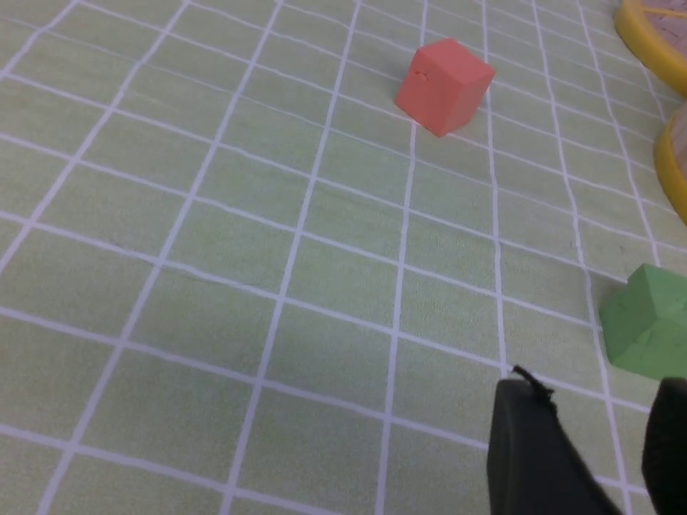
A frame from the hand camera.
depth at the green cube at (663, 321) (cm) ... 27
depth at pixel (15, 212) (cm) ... 24
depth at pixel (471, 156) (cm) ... 36
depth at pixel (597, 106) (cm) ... 45
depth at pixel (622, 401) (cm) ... 27
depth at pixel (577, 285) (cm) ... 32
